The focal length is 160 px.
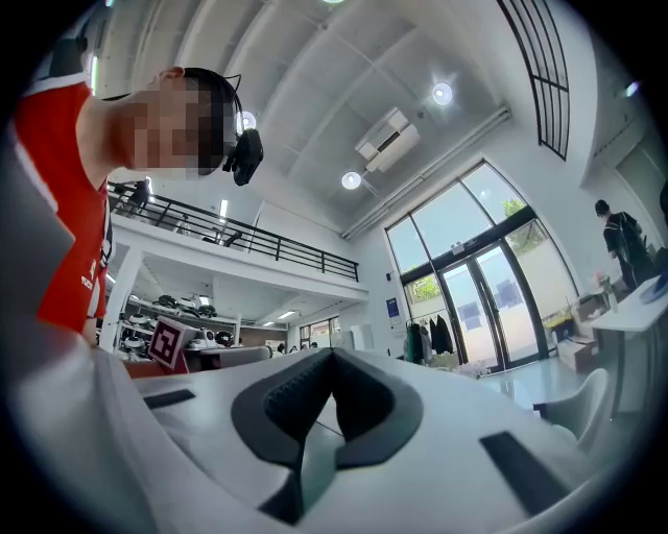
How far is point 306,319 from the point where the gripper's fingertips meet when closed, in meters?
6.287

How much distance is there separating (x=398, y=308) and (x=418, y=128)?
4.170m

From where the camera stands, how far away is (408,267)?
138.12 inches

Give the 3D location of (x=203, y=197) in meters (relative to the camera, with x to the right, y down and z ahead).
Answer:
(-4.006, -2.030, 3.719)

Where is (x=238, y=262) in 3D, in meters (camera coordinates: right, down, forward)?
(-1.628, -0.032, 2.407)

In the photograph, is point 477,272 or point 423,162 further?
point 423,162

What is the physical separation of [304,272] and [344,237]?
216.7 cm

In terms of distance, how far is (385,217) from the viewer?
13.229 feet

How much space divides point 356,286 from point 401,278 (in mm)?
1101

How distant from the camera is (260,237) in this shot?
120.35 inches

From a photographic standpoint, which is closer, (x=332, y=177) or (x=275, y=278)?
(x=275, y=278)

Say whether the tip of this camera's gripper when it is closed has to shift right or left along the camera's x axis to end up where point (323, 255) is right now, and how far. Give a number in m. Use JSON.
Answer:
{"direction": "left", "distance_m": 0.281}

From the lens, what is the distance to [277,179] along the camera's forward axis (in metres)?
4.038

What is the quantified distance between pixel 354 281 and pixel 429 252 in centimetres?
203.2

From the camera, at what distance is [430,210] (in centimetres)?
334.4

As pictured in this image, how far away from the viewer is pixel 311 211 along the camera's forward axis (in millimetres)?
4385

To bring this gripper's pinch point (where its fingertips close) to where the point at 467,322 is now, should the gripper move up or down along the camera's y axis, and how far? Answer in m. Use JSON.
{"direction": "down", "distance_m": 1.024}

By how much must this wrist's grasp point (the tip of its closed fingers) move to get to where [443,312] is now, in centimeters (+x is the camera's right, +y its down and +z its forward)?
(212.9, 89.3, 253.6)

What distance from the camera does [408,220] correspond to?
3.804 metres

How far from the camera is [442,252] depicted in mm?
2942

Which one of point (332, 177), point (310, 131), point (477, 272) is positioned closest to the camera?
point (477, 272)

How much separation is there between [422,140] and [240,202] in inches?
206.99

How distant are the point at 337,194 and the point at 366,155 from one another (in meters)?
1.618

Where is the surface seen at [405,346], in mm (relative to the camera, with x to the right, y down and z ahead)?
(1363, 1595, 2665)

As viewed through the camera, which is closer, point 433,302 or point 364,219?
point 433,302

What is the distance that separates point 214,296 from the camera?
3125mm

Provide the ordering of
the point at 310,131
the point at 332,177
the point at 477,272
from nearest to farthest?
the point at 477,272, the point at 310,131, the point at 332,177
